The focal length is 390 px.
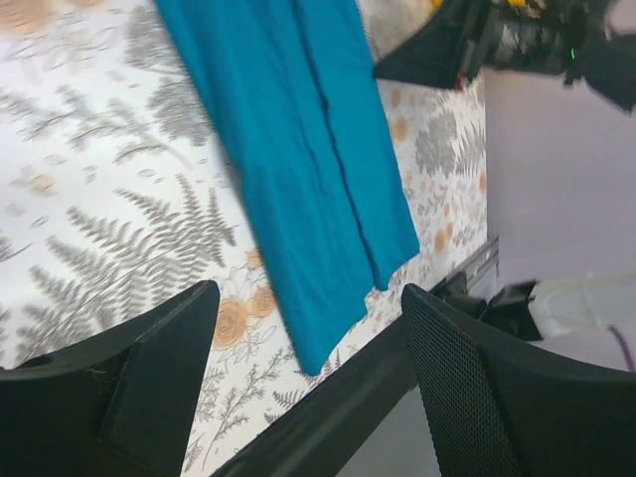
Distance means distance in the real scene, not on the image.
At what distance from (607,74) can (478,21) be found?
130mm

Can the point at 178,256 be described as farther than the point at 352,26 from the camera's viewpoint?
No

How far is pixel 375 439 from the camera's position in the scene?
19.75 inches

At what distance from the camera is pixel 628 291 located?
438mm

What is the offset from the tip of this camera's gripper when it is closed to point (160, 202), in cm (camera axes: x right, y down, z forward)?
(-9.8, -4.4, 10.8)

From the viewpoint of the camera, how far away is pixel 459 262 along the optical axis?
68.1cm

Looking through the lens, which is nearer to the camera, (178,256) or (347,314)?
(178,256)

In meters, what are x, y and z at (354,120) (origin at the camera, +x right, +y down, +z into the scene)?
(0.045, -0.125, 0.401)

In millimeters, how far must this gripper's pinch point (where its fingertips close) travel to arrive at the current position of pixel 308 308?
225

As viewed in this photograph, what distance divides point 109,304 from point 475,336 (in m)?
0.22

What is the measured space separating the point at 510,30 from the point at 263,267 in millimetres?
334

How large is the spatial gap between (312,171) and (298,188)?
0.02m

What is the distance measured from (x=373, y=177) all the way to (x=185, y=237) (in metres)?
0.24

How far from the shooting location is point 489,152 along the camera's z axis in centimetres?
76.3

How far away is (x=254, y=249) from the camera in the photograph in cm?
32.3

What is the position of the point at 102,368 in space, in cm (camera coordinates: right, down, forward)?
(-3.7, 2.3, 6.9)

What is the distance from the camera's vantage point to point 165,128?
0.26 meters

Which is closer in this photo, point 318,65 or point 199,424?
point 199,424

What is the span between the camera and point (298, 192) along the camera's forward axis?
0.35 meters

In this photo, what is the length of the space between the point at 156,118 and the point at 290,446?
315 mm

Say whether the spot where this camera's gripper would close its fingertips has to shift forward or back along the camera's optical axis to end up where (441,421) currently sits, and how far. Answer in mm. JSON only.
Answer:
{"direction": "back", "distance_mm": 49}

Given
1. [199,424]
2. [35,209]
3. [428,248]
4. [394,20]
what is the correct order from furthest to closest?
1. [428,248]
2. [394,20]
3. [199,424]
4. [35,209]

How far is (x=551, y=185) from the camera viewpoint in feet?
2.38

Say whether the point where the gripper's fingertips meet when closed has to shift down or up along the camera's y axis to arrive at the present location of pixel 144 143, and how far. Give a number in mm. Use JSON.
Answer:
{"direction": "up", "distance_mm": 81}

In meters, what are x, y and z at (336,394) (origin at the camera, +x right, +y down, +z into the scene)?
(0.029, 0.167, 0.427)

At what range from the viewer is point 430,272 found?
591 millimetres

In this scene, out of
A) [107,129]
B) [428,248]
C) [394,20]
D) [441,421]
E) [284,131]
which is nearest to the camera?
[441,421]
